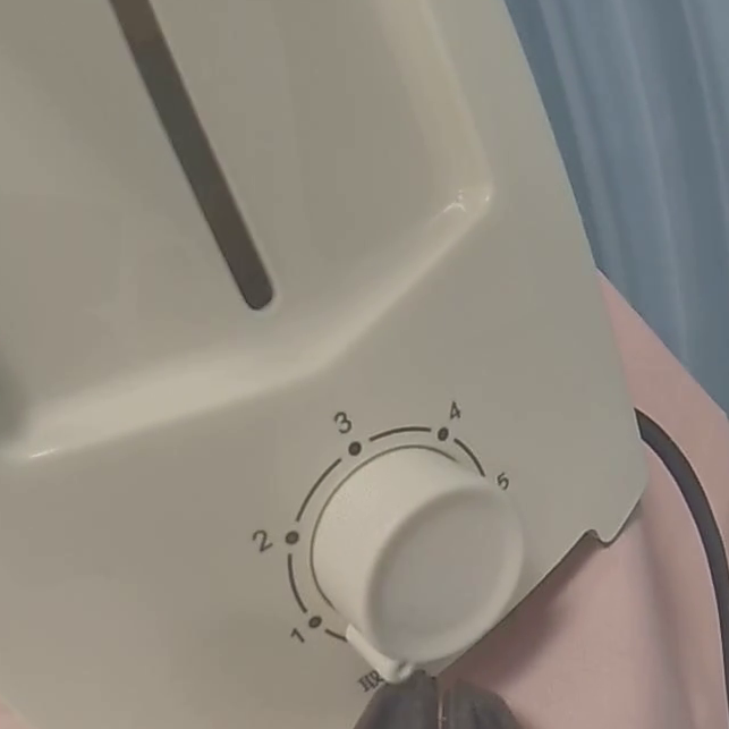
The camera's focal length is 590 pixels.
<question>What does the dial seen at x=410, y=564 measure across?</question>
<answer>1.1 in</answer>
